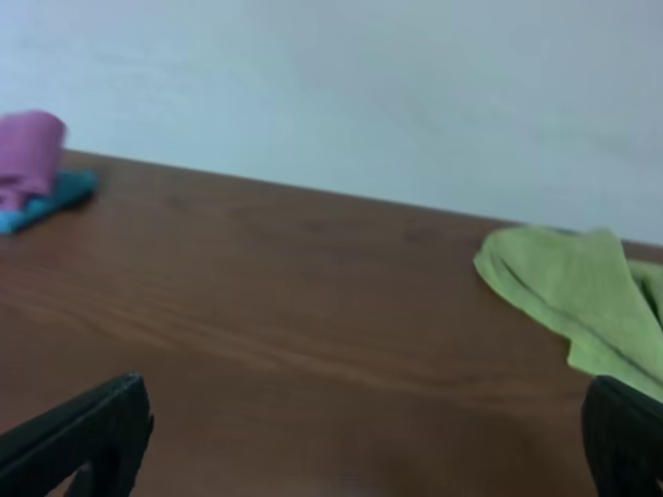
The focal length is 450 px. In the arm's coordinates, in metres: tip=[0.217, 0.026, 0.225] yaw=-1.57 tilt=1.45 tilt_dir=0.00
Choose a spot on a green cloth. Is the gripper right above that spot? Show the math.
Green cloth: at (651, 329)
Going straight down, the gripper lands: below the image
Gap right in the image ≈ 0.283 m
Gap up in the image ≈ 0.257 m
Image right, in the arm's axes = (cos(yaw), sin(yaw)) = (cos(-1.57), sin(-1.57)) = (0.001, -1.000)
Image up, in the arm's axes = (-sin(yaw), cos(yaw)) = (1.000, 0.001)
Move = gap right × image right + gap up × image up = 0.283 × (0.001, -1.000) + 0.257 × (1.000, 0.001) = (0.257, -0.283) m
Goal = tip + move = (0.217, 0.026) + (0.257, -0.283) = (0.474, -0.257) m
Distance to move = √(0.257² + (-0.283)²) = 0.382 m
Lined up (within 0.02 m)? 0.382 ≥ 0.02, so no
